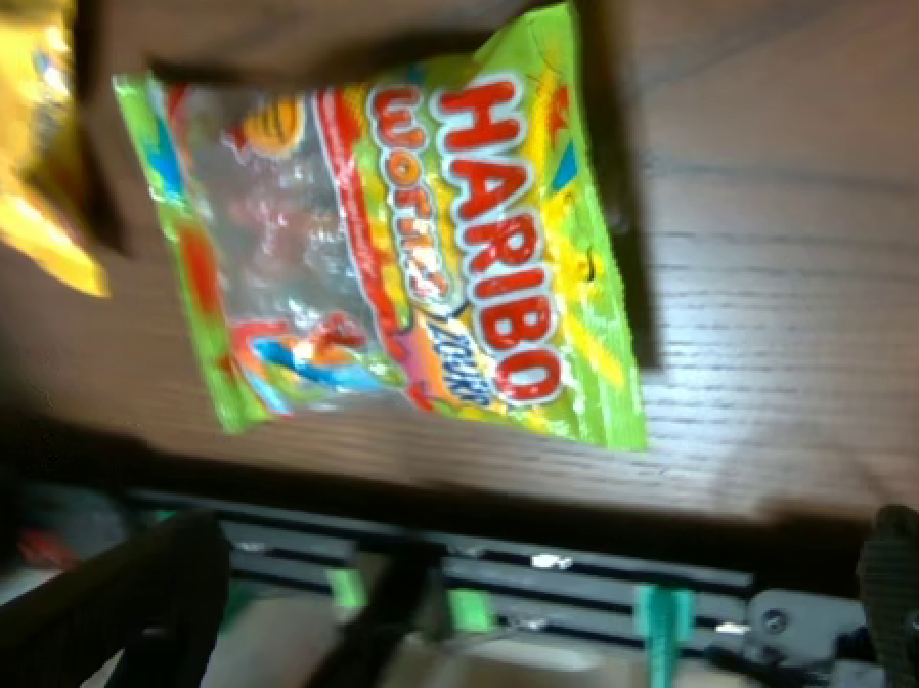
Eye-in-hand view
Determine how far the end effector tips are from the yellow snack packet near (5,9). I need it in cm. Digits only.

27.3

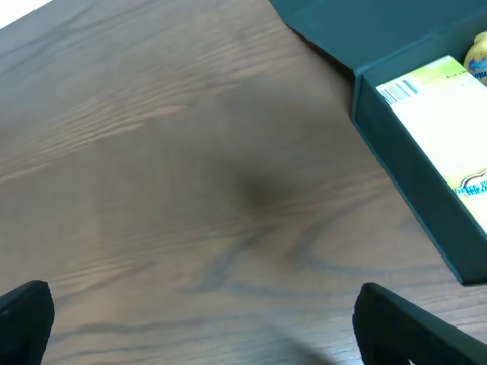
Determine how far the end effector tips are from the box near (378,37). I need it in cm. Digits only.

38.6

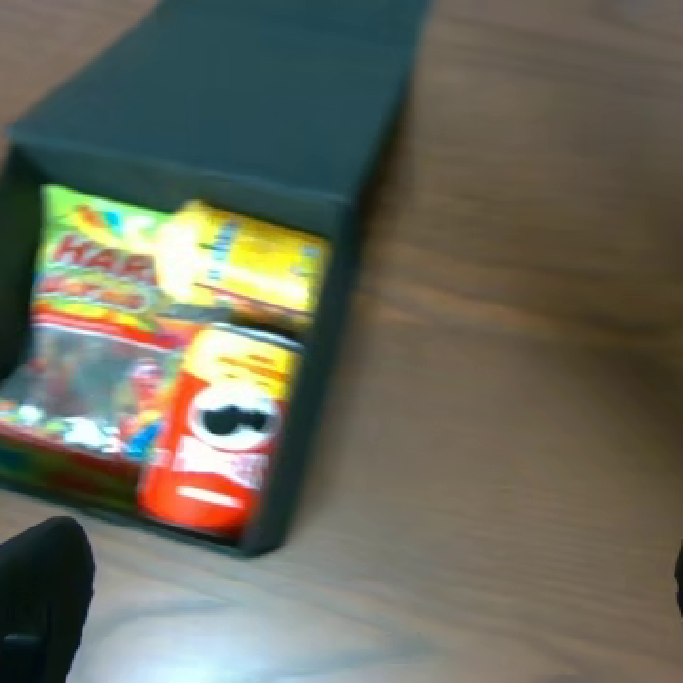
Determine how far the end effector tips are from the box near (232,110). I need it in cm. Digits only.

35.0

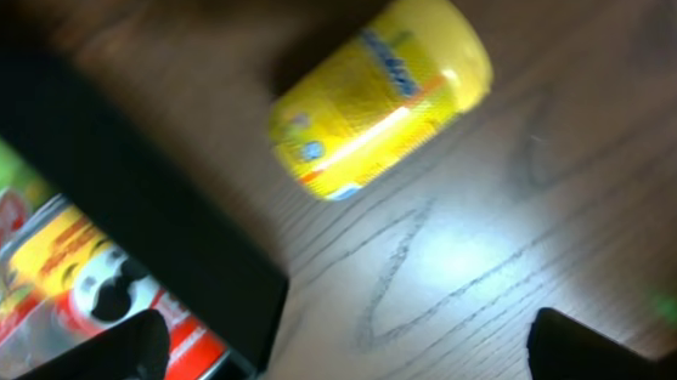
Determine how far the end effector tips are from the container near (404,78). I need it in cm. Digits only.

10.4

